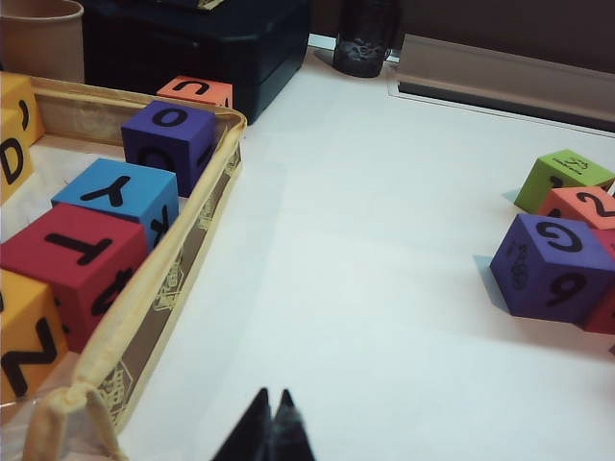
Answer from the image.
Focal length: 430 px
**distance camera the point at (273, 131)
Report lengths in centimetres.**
Depth: 45.5 centimetres.

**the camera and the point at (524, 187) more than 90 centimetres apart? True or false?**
False

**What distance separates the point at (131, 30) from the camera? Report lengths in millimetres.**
Close to 397 millimetres.

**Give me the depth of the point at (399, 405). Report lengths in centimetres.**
23.0 centimetres from the camera.

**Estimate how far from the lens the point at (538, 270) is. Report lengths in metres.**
It's about 0.272 metres away.

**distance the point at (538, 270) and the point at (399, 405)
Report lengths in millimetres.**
My estimate is 124 millimetres.

